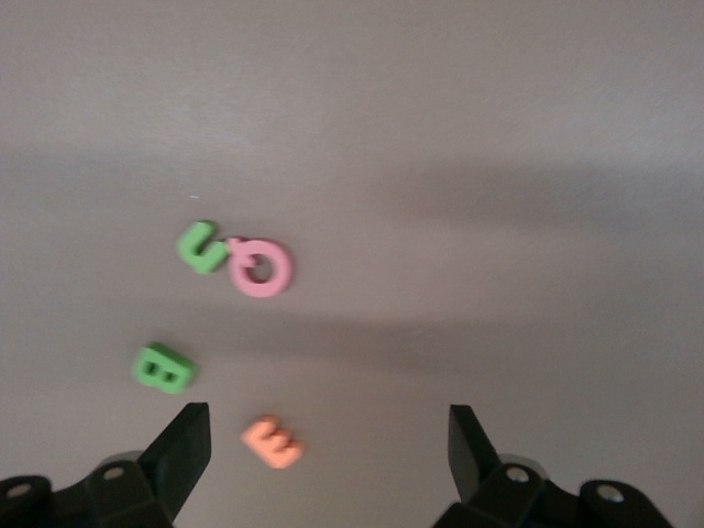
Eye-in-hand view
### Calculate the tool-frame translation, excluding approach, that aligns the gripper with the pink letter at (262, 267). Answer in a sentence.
The in-plane displacement from the gripper axis to the pink letter at (262, 267) amounts to 4.3 cm to the left and 5.6 cm up.

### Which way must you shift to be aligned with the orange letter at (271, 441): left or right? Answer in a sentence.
The orange letter at (271, 441) is positioned to the gripper's left.

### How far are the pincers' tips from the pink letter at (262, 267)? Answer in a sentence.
From the end effector fingertips to the pink letter at (262, 267) it is 10.9 cm.

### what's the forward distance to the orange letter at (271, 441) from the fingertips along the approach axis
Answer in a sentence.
Ignoring sideways offset, the orange letter at (271, 441) is ahead of the fingertips along the gripper's pointing direction by 9.4 cm.

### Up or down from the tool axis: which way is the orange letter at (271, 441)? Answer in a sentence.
To aim directly at the orange letter at (271, 441), the end effector must shift, in its own frame, down.

